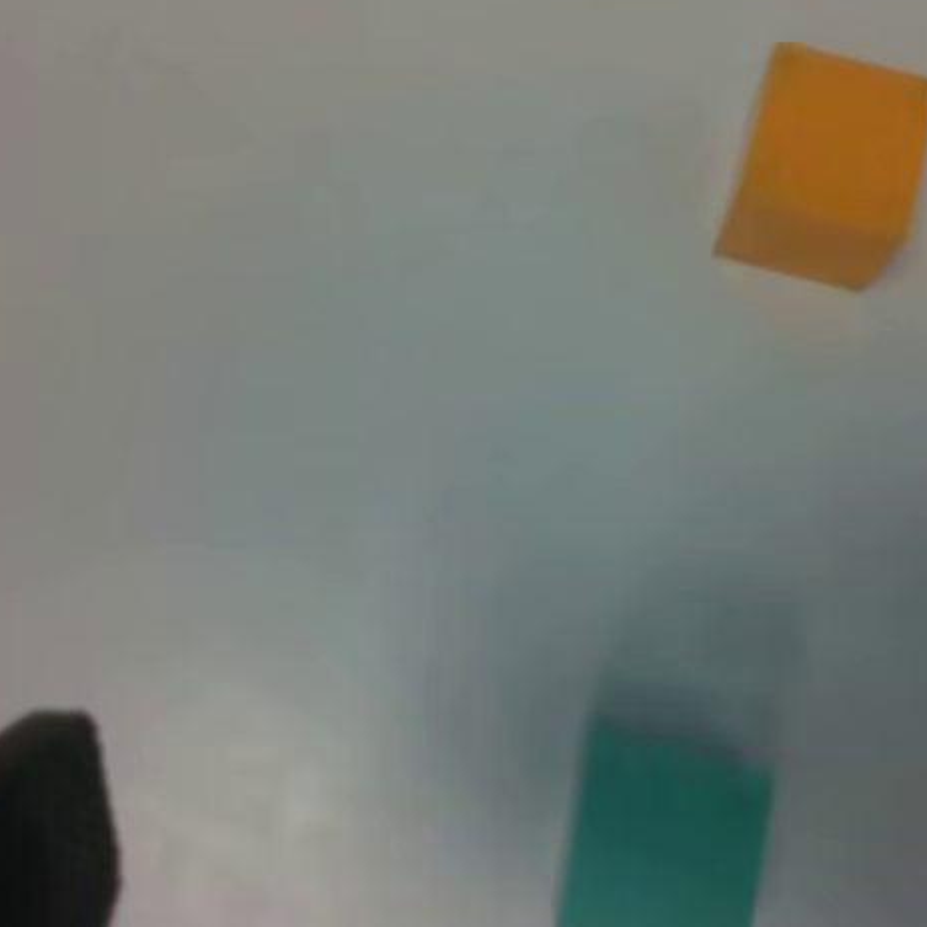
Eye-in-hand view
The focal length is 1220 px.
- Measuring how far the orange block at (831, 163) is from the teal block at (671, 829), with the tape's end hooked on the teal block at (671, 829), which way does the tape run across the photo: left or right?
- right
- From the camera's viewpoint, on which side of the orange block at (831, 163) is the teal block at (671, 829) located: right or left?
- left
